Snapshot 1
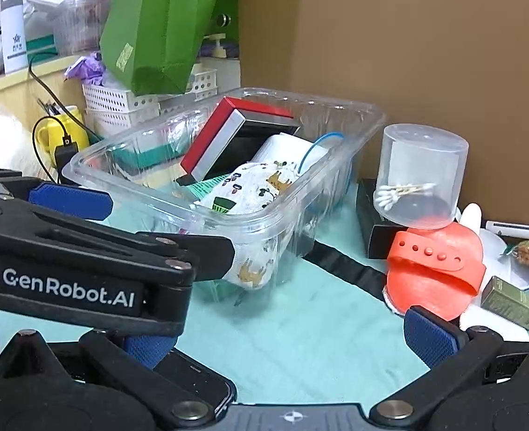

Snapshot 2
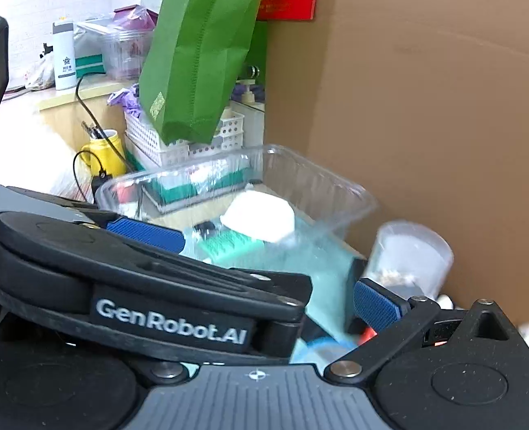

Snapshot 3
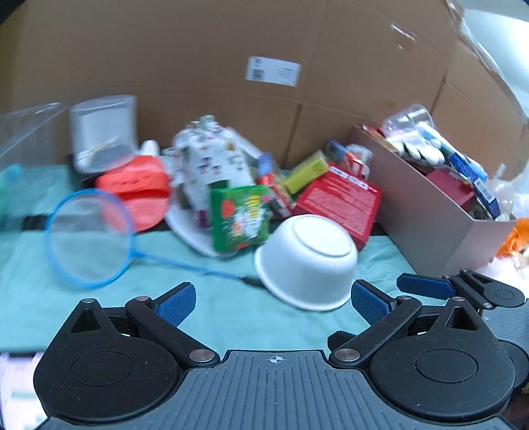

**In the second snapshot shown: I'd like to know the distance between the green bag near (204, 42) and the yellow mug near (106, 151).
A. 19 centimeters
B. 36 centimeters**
B.

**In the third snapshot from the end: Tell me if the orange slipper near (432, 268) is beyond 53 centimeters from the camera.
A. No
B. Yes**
A.

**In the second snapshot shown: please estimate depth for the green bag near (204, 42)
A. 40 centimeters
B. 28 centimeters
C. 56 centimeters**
A.

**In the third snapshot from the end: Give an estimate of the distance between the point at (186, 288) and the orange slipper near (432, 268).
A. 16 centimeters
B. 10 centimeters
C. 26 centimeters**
C.

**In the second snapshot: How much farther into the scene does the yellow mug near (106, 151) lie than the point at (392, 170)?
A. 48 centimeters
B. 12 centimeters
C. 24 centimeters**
C.

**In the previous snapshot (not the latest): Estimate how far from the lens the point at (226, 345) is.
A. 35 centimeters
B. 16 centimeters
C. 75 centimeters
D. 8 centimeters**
D.

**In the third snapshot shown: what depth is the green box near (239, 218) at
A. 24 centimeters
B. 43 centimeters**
A.

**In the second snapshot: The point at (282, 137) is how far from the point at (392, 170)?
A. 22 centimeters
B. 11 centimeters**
A.

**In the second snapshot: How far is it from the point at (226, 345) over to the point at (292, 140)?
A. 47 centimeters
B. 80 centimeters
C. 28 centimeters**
A.

